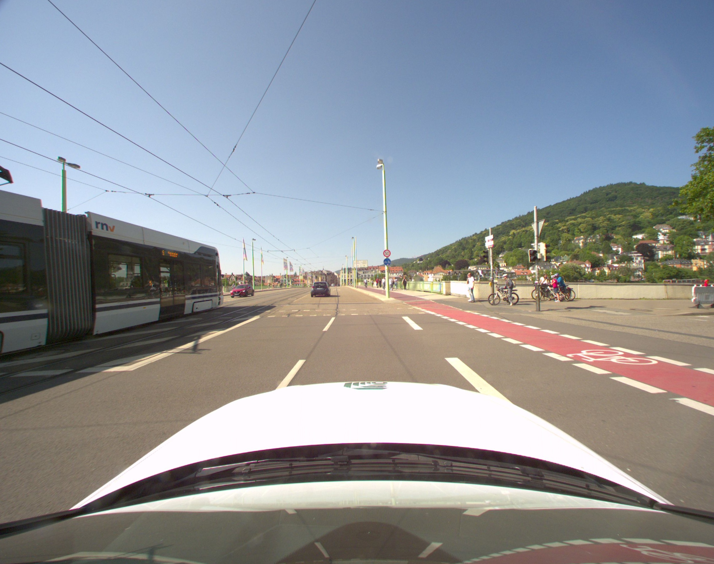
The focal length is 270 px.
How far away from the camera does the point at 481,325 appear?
873 centimetres

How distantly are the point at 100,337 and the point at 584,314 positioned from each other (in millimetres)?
17421

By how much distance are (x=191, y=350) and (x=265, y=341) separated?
1566mm

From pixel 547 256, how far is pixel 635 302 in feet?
24.8

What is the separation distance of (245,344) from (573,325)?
32.5 ft

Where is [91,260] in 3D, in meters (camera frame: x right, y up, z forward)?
(-7.67, 0.55, 7.58)

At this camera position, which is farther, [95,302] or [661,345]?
[95,302]

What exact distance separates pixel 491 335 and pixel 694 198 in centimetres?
3292

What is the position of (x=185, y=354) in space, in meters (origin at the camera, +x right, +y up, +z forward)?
(-3.80, -1.57, 5.75)

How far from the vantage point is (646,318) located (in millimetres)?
10048

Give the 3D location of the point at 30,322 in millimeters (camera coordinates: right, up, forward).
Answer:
(-7489, -939, 6030)

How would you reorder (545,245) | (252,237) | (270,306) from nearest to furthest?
1. (545,245)
2. (270,306)
3. (252,237)

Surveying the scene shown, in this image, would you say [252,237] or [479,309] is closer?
[479,309]

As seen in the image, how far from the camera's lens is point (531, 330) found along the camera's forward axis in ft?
25.5

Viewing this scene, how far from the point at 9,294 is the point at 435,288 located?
74.4 ft

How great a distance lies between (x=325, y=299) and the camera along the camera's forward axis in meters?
20.4

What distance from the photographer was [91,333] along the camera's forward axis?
7.56 m

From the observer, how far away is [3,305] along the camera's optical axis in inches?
222

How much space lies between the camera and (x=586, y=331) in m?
7.57

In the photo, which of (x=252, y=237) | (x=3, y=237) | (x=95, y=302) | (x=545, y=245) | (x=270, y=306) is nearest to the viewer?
(x=3, y=237)

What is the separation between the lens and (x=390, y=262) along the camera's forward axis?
20.9 meters

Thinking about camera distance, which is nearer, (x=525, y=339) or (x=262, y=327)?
(x=525, y=339)

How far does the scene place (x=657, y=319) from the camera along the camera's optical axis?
9877 millimetres
